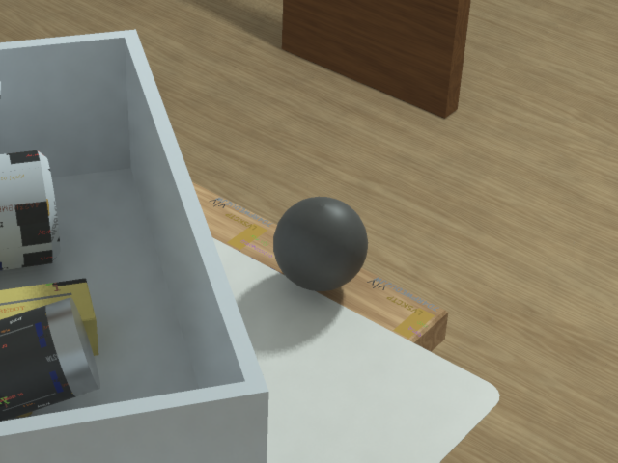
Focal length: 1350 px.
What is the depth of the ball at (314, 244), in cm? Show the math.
Real size ≈ 6.5 cm
Edges: (273, 244), (367, 244)
Size in the image = 367 - 273 = 94 px
Distance from the camera = focal length × real size / size in the image = 1350 × 6.5 / 94 = 93.4 cm
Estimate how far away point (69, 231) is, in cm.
99.8
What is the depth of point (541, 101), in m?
2.62
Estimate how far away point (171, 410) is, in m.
0.69
